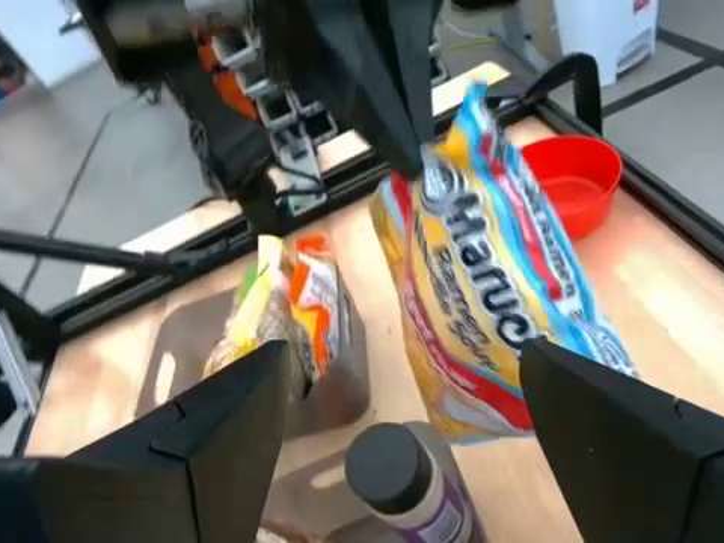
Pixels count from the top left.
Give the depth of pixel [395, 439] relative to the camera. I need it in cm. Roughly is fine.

27 cm

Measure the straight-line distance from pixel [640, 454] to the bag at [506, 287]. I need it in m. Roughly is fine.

0.08 m

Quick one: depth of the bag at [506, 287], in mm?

147 mm

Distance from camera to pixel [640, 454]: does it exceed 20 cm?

no

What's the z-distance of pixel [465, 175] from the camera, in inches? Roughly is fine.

6 in

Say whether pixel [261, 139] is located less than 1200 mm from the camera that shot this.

yes

